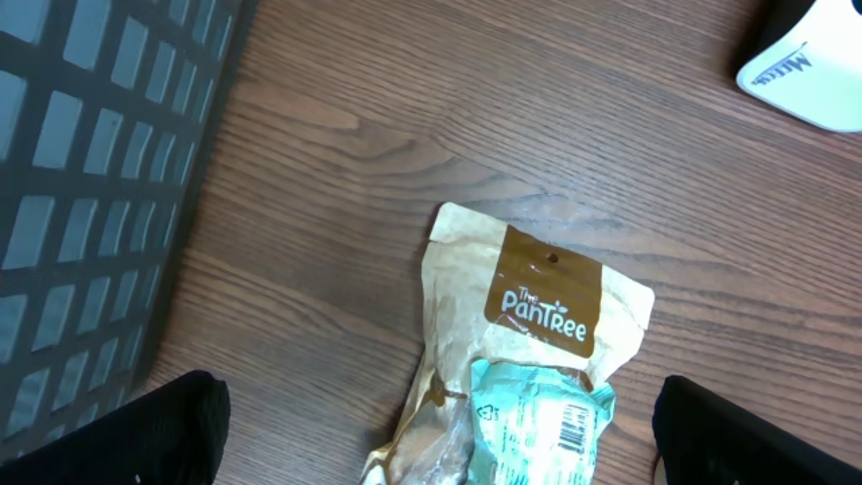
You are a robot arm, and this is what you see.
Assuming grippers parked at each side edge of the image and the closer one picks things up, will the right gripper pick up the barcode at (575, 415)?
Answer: yes
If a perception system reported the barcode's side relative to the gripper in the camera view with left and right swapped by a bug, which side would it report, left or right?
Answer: left
